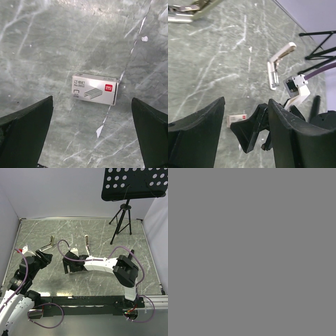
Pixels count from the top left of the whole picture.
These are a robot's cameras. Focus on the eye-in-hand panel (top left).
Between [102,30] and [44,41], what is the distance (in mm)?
75

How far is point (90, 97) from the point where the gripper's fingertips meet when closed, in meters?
0.02

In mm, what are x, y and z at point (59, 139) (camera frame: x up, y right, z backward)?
(-90, -38, -227)

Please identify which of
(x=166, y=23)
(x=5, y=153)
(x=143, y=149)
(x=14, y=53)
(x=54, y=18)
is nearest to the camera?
(x=5, y=153)

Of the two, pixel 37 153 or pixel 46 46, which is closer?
pixel 37 153

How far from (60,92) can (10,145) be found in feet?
0.39

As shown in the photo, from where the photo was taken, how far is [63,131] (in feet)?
0.72

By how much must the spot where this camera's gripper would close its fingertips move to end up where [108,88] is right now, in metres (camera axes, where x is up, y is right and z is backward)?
(0.012, 0.020, -0.011)

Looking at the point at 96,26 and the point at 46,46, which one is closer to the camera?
the point at 96,26

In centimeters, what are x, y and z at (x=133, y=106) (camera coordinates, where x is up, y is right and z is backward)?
(-2.3, 5.0, -13.8)

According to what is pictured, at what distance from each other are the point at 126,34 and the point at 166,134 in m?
0.12

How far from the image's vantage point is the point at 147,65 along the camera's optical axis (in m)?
0.16

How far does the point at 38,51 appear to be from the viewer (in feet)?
0.61

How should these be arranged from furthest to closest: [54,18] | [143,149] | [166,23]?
[54,18], [166,23], [143,149]

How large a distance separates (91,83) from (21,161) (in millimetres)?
101

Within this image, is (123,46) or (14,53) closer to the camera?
(123,46)

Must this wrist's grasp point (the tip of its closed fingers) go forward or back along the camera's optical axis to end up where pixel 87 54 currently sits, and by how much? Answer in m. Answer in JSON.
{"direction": "forward", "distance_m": 0.021}

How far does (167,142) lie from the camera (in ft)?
0.23

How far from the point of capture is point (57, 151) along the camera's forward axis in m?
0.24

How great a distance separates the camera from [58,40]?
17.4 centimetres

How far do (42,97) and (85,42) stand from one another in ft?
0.34

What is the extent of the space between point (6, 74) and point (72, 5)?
137mm

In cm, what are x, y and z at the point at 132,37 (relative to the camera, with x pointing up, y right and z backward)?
(5.2, 5.5, -15.1)

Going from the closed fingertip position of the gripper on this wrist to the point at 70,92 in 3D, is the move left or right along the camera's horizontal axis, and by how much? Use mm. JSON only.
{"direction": "left", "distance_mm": 27}

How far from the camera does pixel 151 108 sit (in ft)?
0.34

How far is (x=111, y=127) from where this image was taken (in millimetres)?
196

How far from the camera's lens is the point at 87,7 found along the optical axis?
0.503 ft
